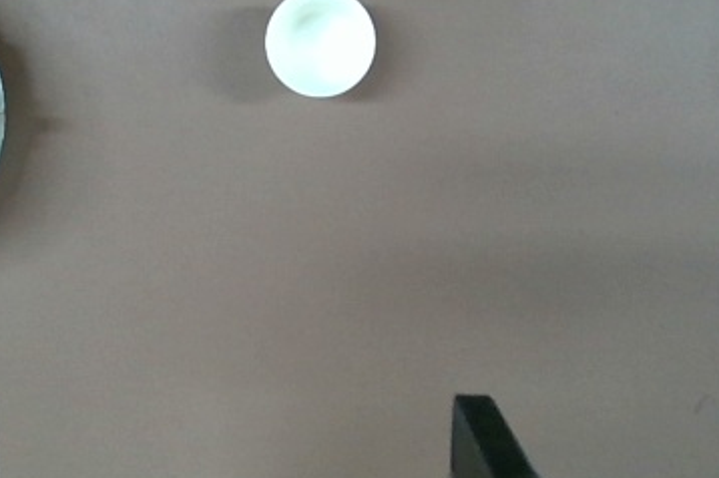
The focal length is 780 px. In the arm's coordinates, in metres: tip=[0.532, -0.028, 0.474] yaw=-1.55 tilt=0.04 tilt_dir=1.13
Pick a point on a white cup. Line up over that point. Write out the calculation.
White cup: pixel (320, 35)
Spot straight below the gripper: (282, 178)
Offset right in the image ≈ 0.031 m
Offset up in the image ≈ 0.111 m
Image right, in the arm's axes = (cos(yaw), sin(yaw)) = (cos(-1.55), sin(-1.55)) = (0.021, -1.000)
Image up, in the arm's axes = (-sin(yaw), cos(yaw)) = (1.000, 0.021)
Move = offset right × image right + offset up × image up = 0.031 × (0.021, -1.000) + 0.111 × (1.000, 0.021) = (0.112, -0.029) m
Goal = tip + move = (0.532, -0.028) + (0.112, -0.029) = (0.644, -0.057) m
Distance to move = √(0.112² + (-0.029)²) = 0.116 m
Already lined up (within 0.02 m)? 0.116 ≥ 0.02, so no
